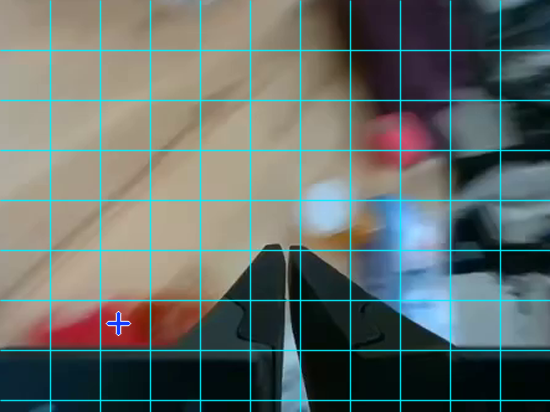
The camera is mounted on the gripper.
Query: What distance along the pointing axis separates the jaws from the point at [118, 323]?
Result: Close to 5.4 cm.
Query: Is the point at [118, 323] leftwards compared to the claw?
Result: yes
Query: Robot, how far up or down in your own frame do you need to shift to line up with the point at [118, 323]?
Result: 6.2 cm down in the tool frame.
